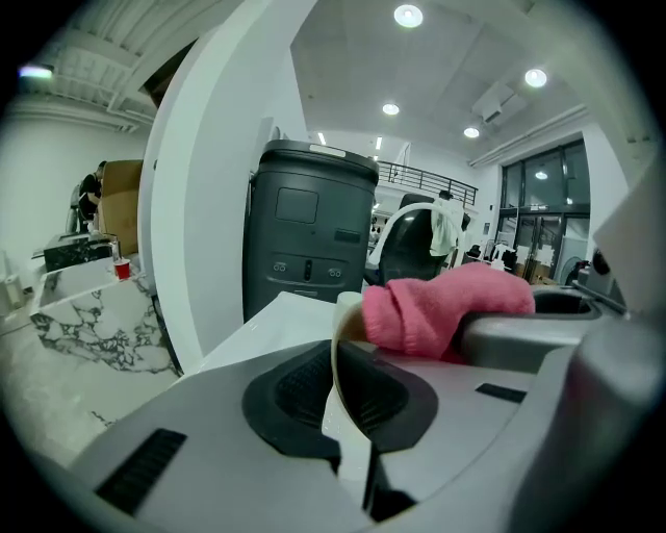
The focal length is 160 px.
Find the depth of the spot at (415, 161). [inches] 197.1 inches
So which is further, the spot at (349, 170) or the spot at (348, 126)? the spot at (348, 126)
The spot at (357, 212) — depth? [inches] 25.1 inches
